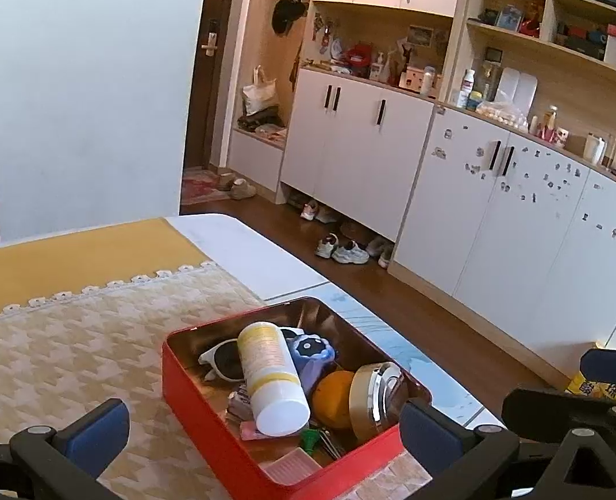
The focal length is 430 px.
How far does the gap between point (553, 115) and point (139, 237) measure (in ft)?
6.387

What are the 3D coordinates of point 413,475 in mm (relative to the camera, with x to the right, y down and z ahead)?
(100, 199, 342)

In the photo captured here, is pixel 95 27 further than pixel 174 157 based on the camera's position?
No

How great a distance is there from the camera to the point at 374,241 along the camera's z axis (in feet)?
8.101

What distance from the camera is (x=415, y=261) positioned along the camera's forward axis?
2233mm

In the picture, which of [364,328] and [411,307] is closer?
[364,328]

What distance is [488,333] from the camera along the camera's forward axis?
6.432 ft

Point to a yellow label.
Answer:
(272, 377)

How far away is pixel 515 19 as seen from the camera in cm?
171.4

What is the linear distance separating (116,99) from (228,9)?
209.6cm

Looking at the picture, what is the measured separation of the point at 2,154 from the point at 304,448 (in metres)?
1.179

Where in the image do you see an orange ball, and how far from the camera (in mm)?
[334,398], 350 mm

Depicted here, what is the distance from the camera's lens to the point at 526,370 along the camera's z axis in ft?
5.930

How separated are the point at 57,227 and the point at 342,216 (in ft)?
6.032

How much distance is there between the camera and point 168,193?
147.6 centimetres

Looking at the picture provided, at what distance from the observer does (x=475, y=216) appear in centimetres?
193.7

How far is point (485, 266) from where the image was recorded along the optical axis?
194.0cm

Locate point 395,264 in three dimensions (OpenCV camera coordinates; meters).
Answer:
(0.476, 0.076, 2.327)

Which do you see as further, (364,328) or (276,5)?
(276,5)
